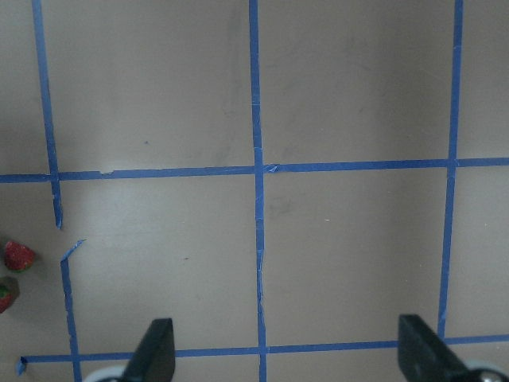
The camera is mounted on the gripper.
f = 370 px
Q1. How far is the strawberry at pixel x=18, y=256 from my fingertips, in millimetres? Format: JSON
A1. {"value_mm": 391}

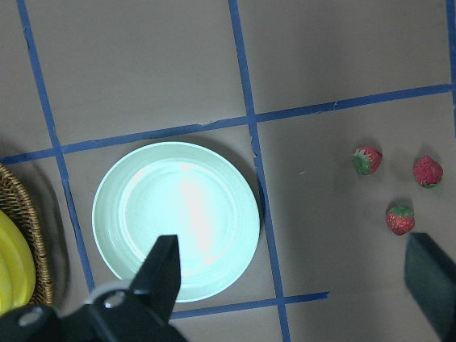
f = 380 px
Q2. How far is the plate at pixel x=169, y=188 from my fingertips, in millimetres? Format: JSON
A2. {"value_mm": 322}

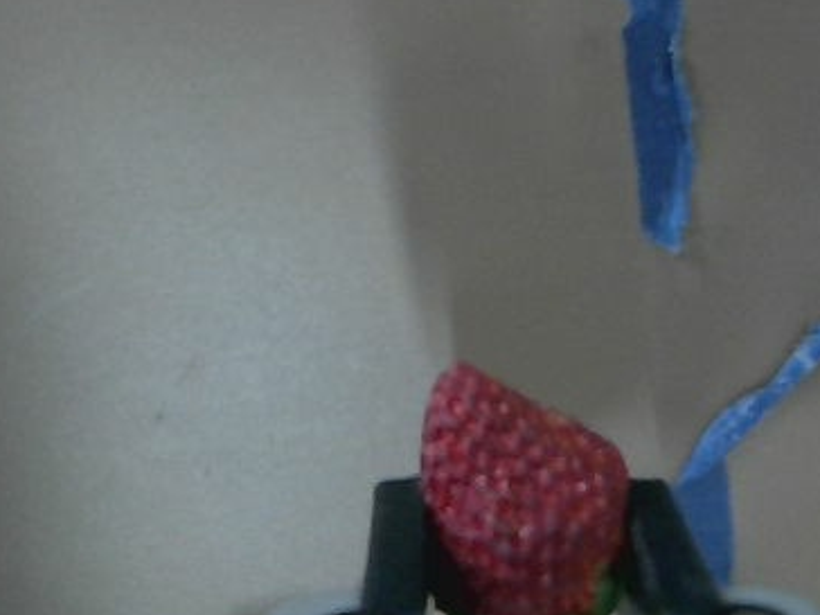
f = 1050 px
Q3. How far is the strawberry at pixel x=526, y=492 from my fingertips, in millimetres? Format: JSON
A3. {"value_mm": 29}

